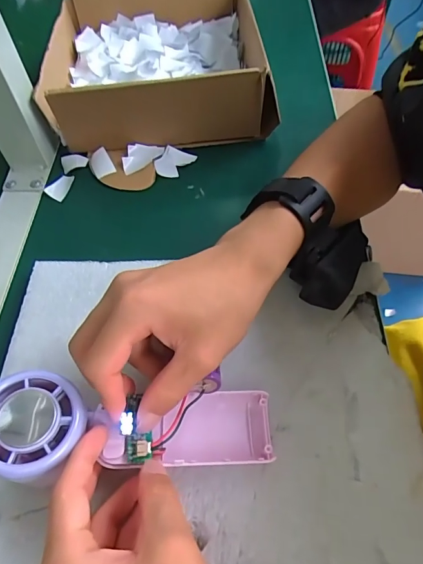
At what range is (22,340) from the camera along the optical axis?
11.51 inches

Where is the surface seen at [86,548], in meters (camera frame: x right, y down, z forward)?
(-0.053, 0.113, 0.165)

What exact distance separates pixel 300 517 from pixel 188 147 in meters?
0.342

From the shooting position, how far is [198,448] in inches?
9.49

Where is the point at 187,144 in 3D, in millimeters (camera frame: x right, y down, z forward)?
(-25, -142, 411)

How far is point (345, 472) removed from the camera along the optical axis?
0.236m

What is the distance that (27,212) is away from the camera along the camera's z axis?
14.81 inches

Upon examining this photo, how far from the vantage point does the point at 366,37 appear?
1244mm

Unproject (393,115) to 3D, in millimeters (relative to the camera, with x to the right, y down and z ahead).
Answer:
(133, -121, 291)

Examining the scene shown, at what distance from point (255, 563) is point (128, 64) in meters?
0.482

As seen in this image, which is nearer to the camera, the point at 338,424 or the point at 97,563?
the point at 97,563

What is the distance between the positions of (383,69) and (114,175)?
1430mm

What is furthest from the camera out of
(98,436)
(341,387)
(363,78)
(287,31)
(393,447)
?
(363,78)

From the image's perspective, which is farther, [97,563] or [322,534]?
[322,534]

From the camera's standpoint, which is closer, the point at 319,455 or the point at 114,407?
the point at 114,407

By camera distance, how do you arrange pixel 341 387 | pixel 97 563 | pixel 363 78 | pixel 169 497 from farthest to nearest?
pixel 363 78 > pixel 341 387 > pixel 169 497 > pixel 97 563

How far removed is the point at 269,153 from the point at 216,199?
8.9 cm

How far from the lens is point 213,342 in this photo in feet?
0.710

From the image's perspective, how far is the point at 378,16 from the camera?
1204 mm

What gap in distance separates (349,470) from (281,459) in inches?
1.60

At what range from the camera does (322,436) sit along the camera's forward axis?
0.816ft

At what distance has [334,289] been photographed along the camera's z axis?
266 millimetres

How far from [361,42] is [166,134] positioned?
1.184 metres
